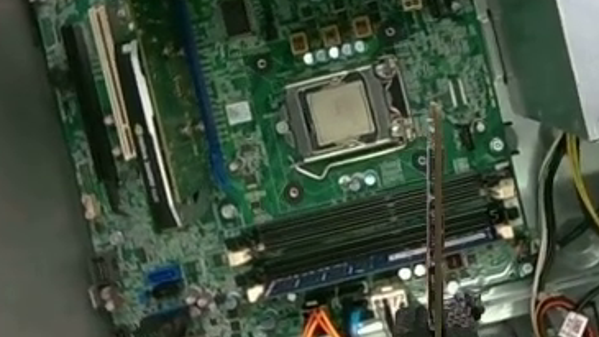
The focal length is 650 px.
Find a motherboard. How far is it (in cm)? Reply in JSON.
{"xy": [248, 87], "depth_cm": 36.8}
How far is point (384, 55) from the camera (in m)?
0.36
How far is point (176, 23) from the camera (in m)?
0.35
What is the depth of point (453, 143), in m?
0.37
